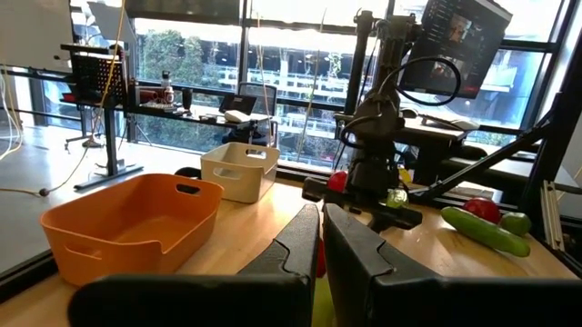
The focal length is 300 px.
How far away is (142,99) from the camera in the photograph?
249.0 cm

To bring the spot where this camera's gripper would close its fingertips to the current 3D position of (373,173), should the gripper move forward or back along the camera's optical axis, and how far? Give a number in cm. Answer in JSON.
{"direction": "forward", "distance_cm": 30.7}

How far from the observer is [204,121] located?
228.6cm

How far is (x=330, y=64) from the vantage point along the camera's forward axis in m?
2.968

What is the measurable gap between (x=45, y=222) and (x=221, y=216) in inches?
10.57

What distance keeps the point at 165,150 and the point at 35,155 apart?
1467 mm

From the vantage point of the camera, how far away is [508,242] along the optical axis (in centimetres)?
50.5

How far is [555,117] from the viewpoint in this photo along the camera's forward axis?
1.980ft

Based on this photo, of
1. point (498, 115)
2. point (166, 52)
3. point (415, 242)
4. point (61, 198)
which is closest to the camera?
point (415, 242)

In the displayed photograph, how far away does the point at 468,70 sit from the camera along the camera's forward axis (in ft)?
3.868

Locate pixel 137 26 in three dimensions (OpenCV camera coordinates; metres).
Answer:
(-1.713, -1.545, 3.207)

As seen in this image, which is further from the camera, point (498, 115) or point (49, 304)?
point (498, 115)

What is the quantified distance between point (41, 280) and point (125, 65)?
235.5 centimetres

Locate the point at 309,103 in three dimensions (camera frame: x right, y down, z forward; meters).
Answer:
(0.168, -0.666, 3.065)

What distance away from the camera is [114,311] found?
0.036 meters

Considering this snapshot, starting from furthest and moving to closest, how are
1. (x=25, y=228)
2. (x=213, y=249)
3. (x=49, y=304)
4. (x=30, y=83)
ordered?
(x=30, y=83), (x=25, y=228), (x=213, y=249), (x=49, y=304)

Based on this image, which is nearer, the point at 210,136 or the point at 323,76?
the point at 323,76

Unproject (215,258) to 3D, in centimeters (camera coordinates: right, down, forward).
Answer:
(-11.0, 13.0, 41.8)

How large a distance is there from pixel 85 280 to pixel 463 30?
127.7cm

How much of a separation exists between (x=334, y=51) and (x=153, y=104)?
1.768 m

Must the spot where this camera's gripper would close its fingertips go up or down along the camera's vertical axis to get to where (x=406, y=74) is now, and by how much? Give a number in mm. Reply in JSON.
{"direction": "up", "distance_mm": 336}

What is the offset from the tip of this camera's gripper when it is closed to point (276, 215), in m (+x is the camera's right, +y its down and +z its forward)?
(-0.042, 0.076, 0.466)

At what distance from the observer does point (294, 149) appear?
3.271m

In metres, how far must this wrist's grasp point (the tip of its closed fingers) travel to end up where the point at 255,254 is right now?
0.352

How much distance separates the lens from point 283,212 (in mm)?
592

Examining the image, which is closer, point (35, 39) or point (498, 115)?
point (498, 115)

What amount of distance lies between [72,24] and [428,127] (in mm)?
4027
